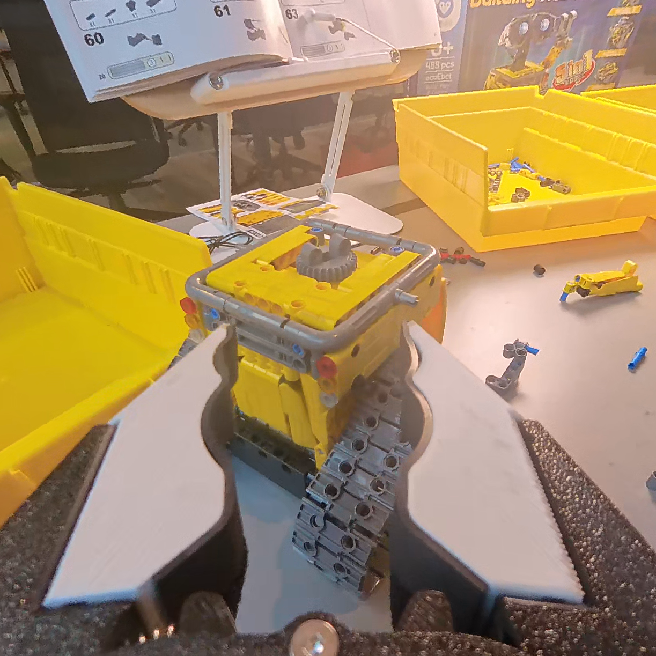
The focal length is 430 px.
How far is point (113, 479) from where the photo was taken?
7.6 cm

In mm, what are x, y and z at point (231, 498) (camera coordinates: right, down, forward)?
(-17, 30, 73)

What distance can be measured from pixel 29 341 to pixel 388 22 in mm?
449

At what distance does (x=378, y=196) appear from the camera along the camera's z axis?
24.49 inches

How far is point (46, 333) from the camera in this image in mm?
373

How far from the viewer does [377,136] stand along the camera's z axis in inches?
30.98

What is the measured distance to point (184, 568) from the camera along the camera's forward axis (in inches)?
2.40

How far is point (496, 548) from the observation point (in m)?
0.06

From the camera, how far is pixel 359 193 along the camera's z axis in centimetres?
63.9

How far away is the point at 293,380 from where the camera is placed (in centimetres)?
18.5

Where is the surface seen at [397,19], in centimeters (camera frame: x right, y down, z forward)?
(6.8, -30.0, 46.6)

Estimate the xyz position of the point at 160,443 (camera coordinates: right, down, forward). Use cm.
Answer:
(-3.4, 2.4, 8.5)

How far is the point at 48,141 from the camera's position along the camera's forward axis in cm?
205.5
